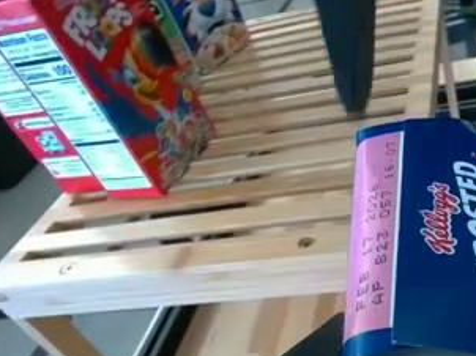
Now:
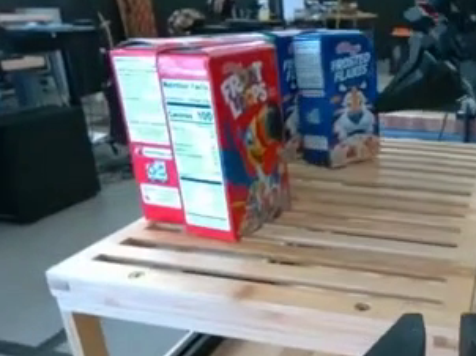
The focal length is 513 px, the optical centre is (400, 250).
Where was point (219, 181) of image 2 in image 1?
[116, 139]
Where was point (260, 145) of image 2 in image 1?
[149, 79]
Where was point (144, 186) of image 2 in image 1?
[46, 161]
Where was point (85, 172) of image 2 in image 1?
hidden
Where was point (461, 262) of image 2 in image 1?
hidden
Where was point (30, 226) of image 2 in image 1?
[15, 187]
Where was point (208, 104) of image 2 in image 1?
[58, 55]
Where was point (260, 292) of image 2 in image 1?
[198, 254]
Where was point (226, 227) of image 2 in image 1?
[147, 184]
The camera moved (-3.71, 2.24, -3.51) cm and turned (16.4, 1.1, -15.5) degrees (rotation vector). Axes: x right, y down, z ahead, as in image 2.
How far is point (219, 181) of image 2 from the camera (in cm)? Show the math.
Match in image 1: (116, 139)
Lens distortion: small
Without the rotation = (116, 139) rotated by (-16.4, -1.1, 15.5) degrees = (134, 215)
Parallax in x = 134 − 219 = -85 px
Pixels from centre = 134 − 400 = -266 px
Depth = (focal length × move right − pixels from centre × move ahead) ÷ parallax = (513 × (-3.71) − (-266) × (-3.51)) ÷ (-85) = (-1903.23 − 933.66) ÷ (-85) = -2836.89 ÷ (-85) = 33.4 cm
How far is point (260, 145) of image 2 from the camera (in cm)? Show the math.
Match in image 1: (149, 79)
Lens distortion: small
Without the rotation = (149, 79) rotated by (-16.4, -1.1, 15.5) degrees = (187, 172)
Parallax in x = 187 − 260 = -73 px
Pixels from centre = 187 − 400 = -213 px
Depth = (focal length × move right − pixels from centre × move ahead) ÷ parallax = (513 × (-3.71) − (-213) × (-3.51)) ÷ (-73) = (-1903.23 − 747.63) ÷ (-73) = -2650.86 ÷ (-73) = 36.3 cm
